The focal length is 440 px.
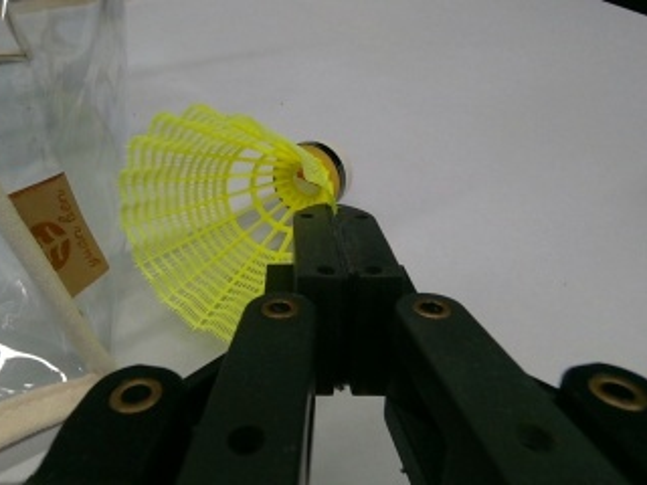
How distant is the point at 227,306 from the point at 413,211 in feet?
0.32

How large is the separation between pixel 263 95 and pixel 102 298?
15.1 cm

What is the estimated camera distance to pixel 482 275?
167mm

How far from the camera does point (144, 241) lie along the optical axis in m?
0.13

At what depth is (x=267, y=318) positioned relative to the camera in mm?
69

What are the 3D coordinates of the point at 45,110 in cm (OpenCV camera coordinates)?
(-14.3, -6.8, 21.8)

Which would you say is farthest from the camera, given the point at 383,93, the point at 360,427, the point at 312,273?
the point at 383,93

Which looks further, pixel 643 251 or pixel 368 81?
pixel 368 81

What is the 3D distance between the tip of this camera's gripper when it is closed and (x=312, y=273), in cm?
3.3

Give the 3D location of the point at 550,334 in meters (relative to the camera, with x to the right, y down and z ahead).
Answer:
(0.077, 0.031, 0.151)

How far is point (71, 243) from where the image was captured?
116 millimetres

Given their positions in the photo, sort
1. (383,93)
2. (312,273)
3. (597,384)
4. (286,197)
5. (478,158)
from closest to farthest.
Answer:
(597,384) < (312,273) < (286,197) < (478,158) < (383,93)

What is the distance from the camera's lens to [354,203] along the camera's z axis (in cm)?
18.9

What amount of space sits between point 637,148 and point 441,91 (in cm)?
10.9

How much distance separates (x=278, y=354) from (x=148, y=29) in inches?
12.22

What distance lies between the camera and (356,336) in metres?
0.08

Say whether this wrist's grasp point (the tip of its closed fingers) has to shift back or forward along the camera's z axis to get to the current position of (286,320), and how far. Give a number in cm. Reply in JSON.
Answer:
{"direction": "back", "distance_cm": 4.3}

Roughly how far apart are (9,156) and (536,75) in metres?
0.31

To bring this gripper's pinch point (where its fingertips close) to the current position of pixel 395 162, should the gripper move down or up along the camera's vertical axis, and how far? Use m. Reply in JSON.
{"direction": "up", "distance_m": 0.040}

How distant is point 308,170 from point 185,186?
0.04 m

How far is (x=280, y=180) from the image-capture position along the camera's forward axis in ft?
0.47

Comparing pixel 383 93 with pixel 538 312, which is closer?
pixel 538 312

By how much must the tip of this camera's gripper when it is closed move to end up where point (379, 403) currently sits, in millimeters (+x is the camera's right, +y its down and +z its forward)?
(12, 44, 16)

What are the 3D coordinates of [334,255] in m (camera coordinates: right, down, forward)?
(0.002, 0.003, 0.088)

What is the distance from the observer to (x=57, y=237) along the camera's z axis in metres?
0.11

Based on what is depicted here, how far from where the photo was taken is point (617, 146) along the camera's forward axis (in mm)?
243
